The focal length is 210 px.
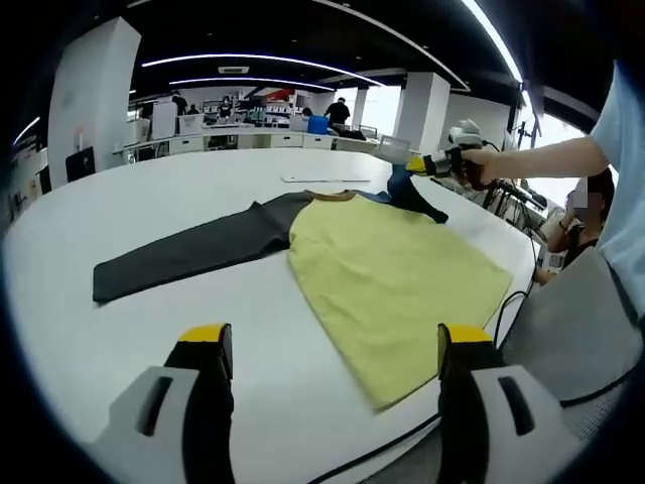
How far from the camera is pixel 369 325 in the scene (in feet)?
0.644

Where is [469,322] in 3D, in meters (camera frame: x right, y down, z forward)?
(0.168, 0.105, 0.207)

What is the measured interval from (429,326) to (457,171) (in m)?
0.338

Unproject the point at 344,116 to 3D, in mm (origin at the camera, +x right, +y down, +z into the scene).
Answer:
(278, -2829, 4434)

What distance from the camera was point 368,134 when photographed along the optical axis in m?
4.379

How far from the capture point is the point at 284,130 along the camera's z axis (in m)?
2.571

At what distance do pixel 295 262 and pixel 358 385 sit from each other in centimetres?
16.3

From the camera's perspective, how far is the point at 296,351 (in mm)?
162

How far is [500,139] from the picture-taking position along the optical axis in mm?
3225

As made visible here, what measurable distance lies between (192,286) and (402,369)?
0.230m

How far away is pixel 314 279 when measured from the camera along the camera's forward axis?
0.794 ft

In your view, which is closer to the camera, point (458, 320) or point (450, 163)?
point (458, 320)

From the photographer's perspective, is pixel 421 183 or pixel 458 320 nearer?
pixel 458 320

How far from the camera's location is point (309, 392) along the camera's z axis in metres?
0.130

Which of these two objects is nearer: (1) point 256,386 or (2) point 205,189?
(1) point 256,386

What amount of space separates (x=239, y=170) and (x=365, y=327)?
0.592m

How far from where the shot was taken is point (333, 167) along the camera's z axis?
76.6 centimetres
